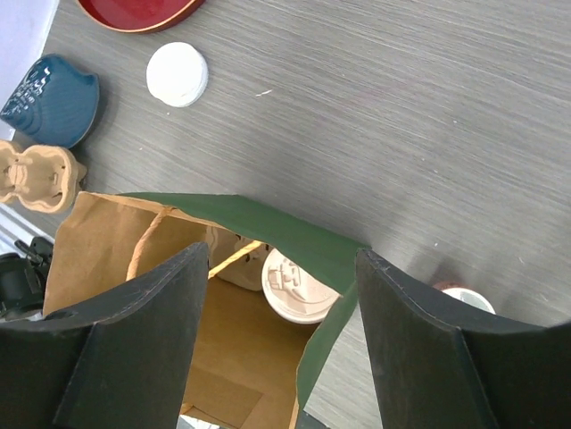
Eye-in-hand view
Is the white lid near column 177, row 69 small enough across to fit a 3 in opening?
No.

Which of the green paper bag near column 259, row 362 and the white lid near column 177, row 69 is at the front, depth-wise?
The green paper bag.

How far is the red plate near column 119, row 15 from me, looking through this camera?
56.1 cm.

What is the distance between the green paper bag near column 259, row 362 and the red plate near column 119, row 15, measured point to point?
57.2 cm.

